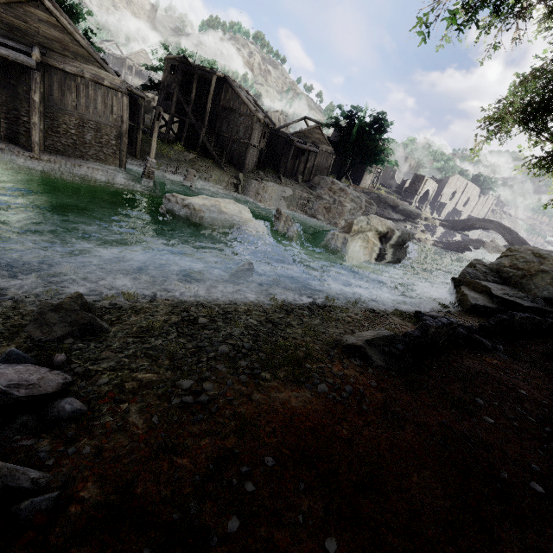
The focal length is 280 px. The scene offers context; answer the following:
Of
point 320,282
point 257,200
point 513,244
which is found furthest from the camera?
point 513,244

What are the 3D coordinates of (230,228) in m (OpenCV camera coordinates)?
(-2.81, -2.91, 16.78)

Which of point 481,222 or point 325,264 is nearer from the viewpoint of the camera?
point 325,264

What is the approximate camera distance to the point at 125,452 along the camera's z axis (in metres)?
2.98

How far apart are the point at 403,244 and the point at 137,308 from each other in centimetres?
2232

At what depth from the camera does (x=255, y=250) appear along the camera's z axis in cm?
1659

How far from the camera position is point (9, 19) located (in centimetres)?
1559

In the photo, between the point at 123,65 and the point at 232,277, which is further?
the point at 123,65

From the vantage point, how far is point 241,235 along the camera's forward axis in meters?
17.2

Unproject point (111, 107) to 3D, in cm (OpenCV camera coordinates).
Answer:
(-1179, -1209, 1980)

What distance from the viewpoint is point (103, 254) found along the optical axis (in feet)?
34.1

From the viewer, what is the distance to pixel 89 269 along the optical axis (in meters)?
8.77

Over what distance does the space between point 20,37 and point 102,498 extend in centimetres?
2487

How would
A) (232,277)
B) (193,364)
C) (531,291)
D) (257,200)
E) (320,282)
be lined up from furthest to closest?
(257,200)
(531,291)
(320,282)
(232,277)
(193,364)

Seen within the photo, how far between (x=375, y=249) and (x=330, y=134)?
56.3 m

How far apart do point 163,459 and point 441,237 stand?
181ft

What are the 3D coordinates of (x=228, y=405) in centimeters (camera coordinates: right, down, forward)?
(-67, 181, 387)

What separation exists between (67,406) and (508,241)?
61950 millimetres

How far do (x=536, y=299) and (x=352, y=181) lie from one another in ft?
166

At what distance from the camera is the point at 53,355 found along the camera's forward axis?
13.8ft

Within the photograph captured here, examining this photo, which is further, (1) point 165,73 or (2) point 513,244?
(2) point 513,244

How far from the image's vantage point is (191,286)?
27.6 feet

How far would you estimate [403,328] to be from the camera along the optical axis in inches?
345
